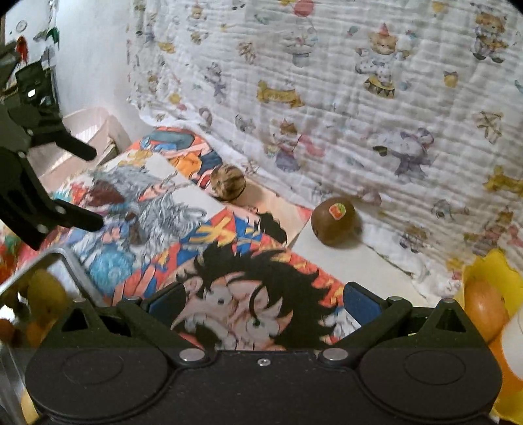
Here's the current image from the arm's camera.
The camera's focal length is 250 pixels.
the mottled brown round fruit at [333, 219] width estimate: 6.2cm
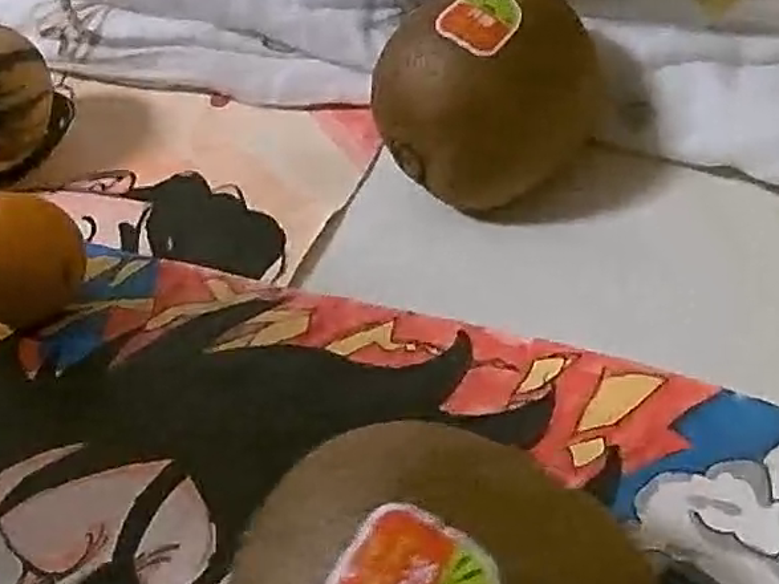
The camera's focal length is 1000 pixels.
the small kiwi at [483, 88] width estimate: 6.0cm
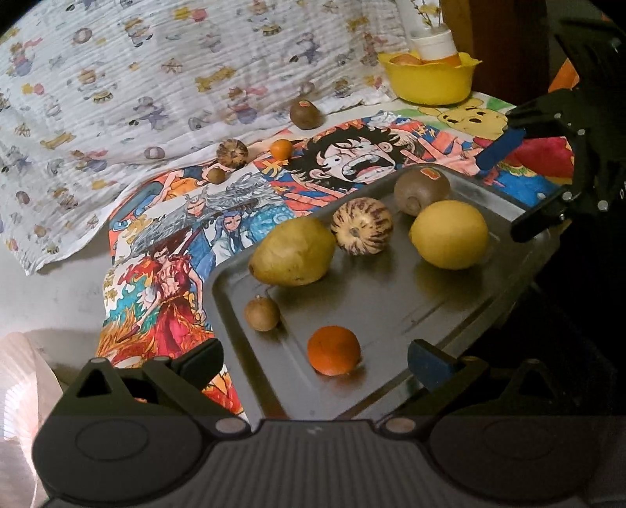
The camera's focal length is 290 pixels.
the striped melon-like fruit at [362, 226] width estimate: 5.2cm
